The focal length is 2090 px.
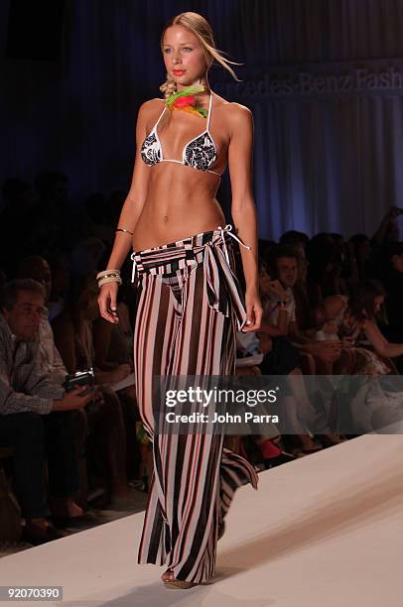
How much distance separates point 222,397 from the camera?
3.63 metres

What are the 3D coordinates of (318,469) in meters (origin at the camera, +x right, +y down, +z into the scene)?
(0.33, 0.47, 5.87)

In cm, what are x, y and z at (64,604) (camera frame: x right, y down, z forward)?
(-23, 51, 352)

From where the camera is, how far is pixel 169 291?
12.2 ft

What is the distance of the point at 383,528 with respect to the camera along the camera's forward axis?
4.45 m

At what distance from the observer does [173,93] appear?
377 centimetres

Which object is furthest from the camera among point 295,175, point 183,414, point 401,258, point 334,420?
point 295,175

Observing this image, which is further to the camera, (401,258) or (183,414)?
(401,258)

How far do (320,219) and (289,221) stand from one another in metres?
0.36

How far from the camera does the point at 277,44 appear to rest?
1138 cm

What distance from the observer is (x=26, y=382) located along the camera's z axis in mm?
5425

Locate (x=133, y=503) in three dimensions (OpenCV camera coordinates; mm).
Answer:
(-191, 563, 5892)

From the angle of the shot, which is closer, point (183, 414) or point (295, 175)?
point (183, 414)

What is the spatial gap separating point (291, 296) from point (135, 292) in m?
1.19

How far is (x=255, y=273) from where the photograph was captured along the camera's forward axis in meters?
3.70

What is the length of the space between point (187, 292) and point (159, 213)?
15 centimetres

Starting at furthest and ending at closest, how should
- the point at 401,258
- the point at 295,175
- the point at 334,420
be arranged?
the point at 295,175 > the point at 401,258 > the point at 334,420

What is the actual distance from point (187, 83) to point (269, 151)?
7.73 meters

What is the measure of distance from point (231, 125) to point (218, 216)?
16 centimetres

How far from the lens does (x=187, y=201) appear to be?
368 centimetres

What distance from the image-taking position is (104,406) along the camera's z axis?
598cm

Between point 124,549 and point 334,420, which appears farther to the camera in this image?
point 334,420

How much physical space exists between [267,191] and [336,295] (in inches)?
103
